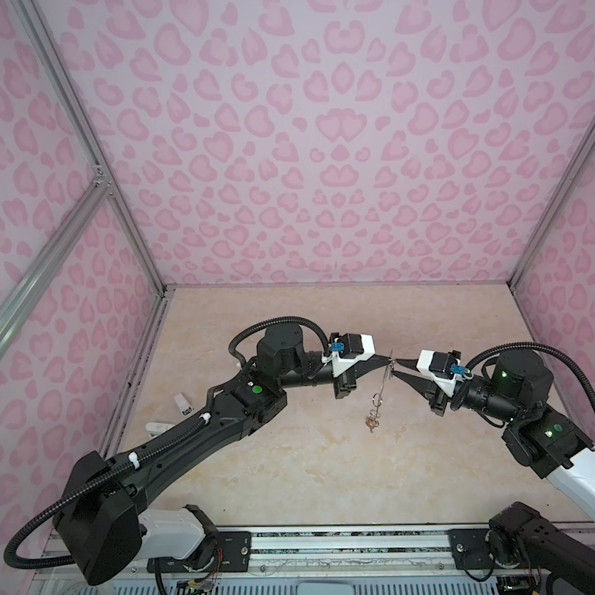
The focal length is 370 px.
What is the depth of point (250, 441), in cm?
90.0
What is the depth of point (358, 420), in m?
0.934
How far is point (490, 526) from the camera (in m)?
0.694
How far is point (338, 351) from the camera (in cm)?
55.1
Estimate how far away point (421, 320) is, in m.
1.143
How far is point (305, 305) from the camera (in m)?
1.183
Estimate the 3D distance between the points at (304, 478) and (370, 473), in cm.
15.1
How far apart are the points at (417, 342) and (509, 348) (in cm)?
59.4
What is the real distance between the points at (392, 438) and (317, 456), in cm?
19.1
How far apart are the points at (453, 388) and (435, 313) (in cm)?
62.6
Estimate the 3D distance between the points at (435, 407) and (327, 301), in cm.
66.5
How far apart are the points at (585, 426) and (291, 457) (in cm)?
76.7
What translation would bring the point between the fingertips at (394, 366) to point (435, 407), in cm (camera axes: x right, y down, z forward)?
4.9, 5.4, -7.6
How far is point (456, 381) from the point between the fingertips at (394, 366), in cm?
10.8
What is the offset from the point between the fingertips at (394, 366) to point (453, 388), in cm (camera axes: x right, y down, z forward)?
7.4, 2.3, -8.4
